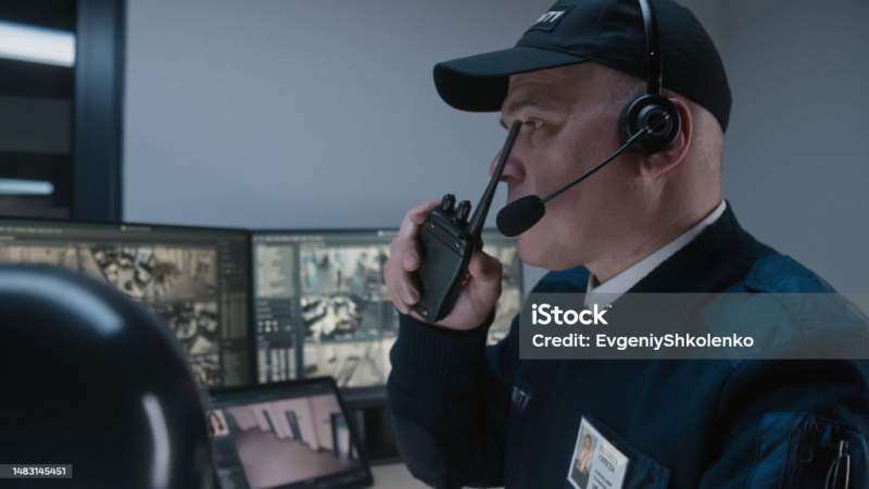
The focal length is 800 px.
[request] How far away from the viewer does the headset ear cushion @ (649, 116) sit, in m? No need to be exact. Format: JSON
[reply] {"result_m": 0.72}
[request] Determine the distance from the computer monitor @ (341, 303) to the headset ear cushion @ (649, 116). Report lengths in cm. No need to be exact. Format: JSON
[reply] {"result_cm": 74}
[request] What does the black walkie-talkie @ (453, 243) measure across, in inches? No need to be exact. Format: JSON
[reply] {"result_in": 2}
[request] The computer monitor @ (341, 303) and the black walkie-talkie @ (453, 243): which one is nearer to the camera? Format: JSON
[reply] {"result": "black walkie-talkie"}
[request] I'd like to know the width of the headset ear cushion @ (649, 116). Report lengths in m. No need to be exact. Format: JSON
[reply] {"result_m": 0.05}
